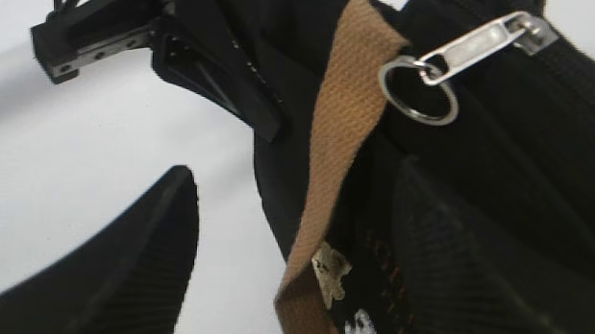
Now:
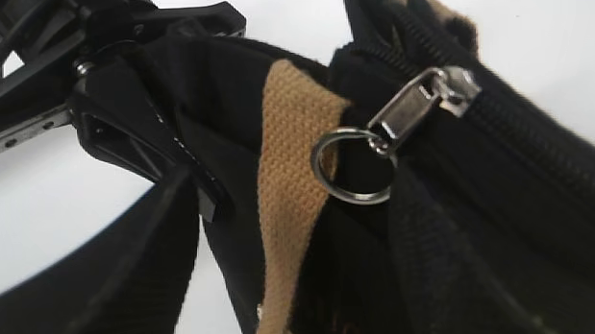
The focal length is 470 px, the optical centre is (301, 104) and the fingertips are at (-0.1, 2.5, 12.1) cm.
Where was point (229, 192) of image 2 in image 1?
[291, 114]
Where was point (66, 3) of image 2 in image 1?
out of view
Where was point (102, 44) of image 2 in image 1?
out of view
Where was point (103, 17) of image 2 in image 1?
out of view
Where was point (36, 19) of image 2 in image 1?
out of view
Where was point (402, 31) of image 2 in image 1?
out of view
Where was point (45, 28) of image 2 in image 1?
out of view
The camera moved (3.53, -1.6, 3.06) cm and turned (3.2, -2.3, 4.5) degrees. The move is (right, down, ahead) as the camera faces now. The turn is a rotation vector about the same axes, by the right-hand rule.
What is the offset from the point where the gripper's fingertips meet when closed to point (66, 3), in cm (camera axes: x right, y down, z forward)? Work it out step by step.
Match in image 1: out of view, so can't triangulate
Depth by eye ≈ 19.1 cm
Right of the camera ≈ -9.4 cm
Down from the camera ≈ -4.1 cm
From the fingertips = (right, down, depth) - fingertips = (-9.4, -4.1, 19.1) - (-0.1, 2.5, 12.1) = (-9.3, -6.6, 7.0) cm
If I closed now, would that point be between the fingertips? no
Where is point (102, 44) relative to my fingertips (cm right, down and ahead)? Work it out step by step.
Match in image 1: out of view, so can't triangulate
Depth by eye ≈ 19.7 cm
Right of the camera = (x - centre x) × depth / focal length = (102 - 301) × 19.7 / 470 = -8.3 cm
Down from the camera = (y - centre y) × depth / focal length = (44 - 104) × 19.7 / 470 = -2.5 cm
From the fingertips = (right, down, depth) - fingertips = (-8.3, -2.5, 19.7) - (-0.1, 2.5, 12.1) = (-8.2, -5.0, 7.6) cm
If I closed now, would that point be between the fingertips? no
